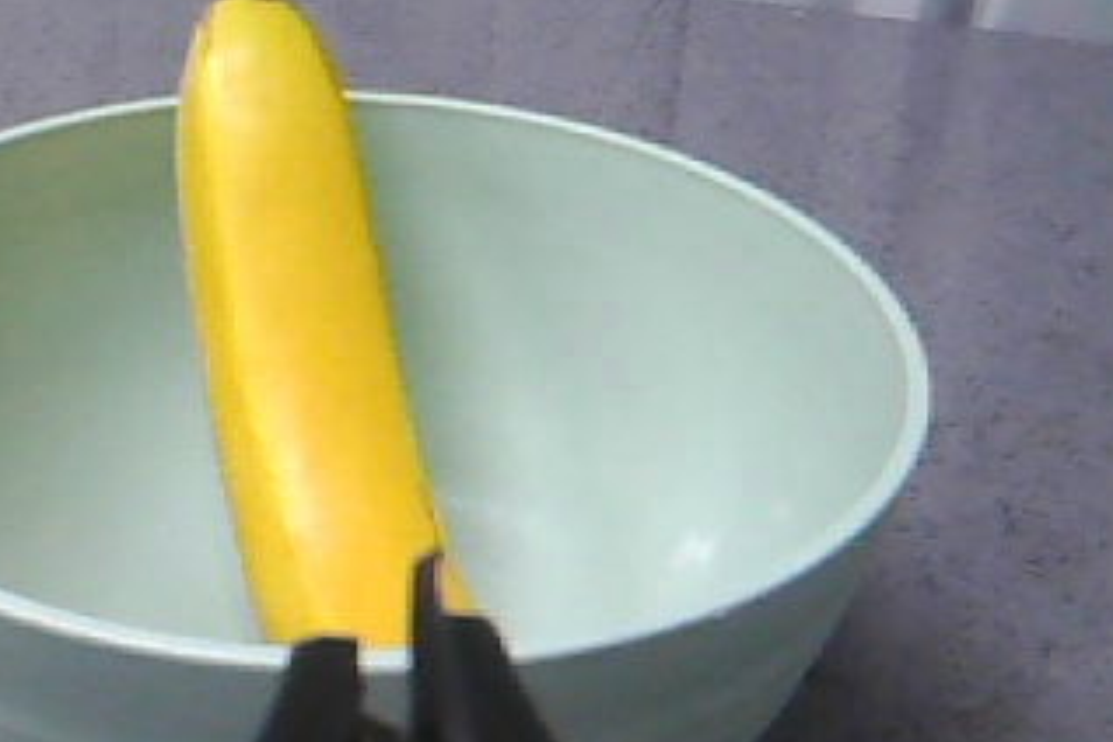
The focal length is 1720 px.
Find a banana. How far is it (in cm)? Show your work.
Pixel: (327, 484)
Edges: (200, 340), (385, 299)
Size in pixels = sqrt((385 - 200)^2 + (340 - 299)^2) = 189 px
Physical size: about 3.7 cm
Depth = focal length * physical size / size in pixels = 1720 * 3.7 / 189 = 33.7 cm
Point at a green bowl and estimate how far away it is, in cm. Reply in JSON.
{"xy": [670, 390], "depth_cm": 36.2}
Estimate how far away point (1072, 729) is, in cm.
35.4
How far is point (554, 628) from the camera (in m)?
0.359
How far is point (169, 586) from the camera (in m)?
0.362
